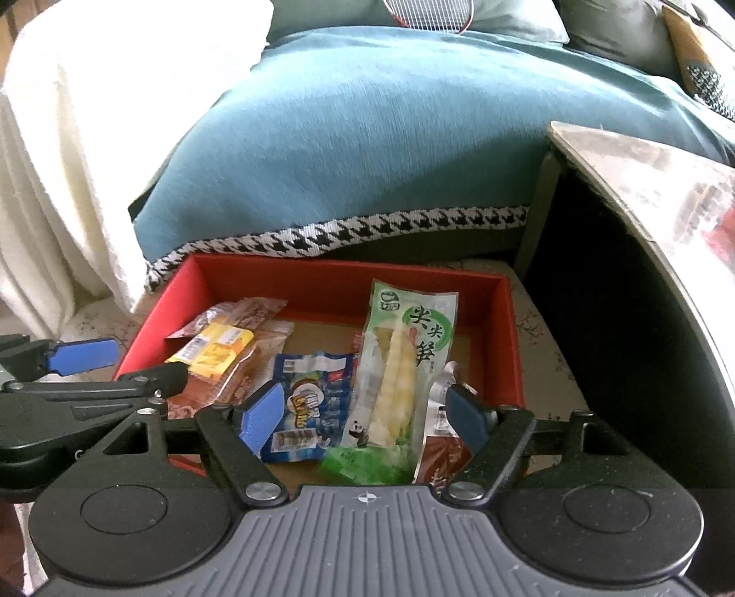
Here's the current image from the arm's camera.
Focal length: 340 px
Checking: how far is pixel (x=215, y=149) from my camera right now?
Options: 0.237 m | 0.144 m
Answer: 0.237 m
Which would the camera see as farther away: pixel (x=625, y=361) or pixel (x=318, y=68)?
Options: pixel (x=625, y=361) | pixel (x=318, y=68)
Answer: pixel (x=318, y=68)
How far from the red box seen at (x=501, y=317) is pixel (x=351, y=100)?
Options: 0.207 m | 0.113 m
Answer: 0.207 m
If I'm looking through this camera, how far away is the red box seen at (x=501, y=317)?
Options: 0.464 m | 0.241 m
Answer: 0.241 m
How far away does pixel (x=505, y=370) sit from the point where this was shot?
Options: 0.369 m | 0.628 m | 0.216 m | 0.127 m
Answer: 0.216 m
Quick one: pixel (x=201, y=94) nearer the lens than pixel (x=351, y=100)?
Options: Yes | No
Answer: No
